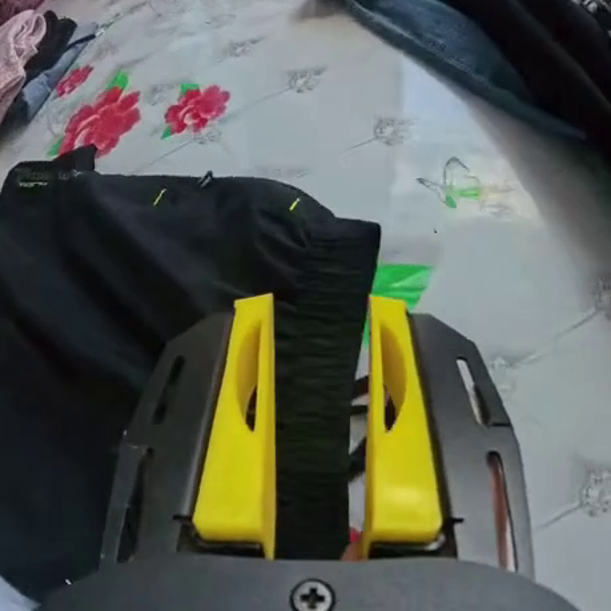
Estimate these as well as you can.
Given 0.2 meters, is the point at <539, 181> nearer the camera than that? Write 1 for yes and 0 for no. 0
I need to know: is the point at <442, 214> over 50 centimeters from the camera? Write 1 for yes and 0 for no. 0
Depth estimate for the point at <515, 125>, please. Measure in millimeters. 298 millimeters
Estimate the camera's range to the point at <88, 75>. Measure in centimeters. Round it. 49 centimeters
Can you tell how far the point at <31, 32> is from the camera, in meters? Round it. 0.45 meters
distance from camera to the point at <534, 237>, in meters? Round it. 0.27 meters
